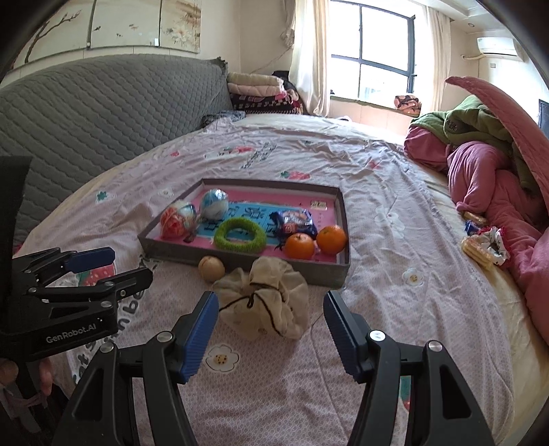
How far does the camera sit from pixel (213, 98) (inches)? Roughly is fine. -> 52 in
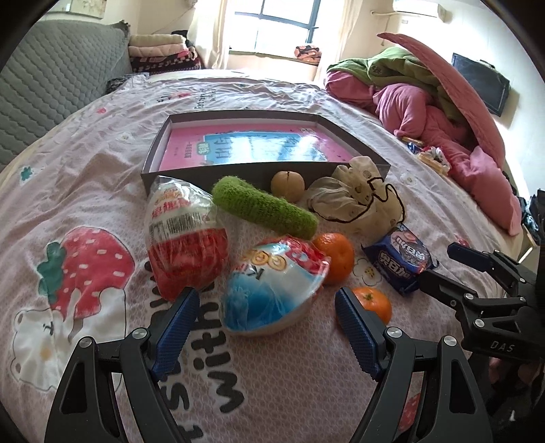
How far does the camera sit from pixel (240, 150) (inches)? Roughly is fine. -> 11 in
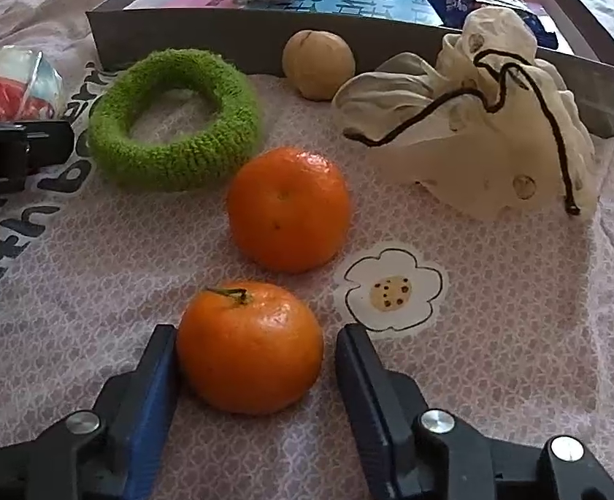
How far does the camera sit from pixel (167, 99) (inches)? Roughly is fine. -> 7 in
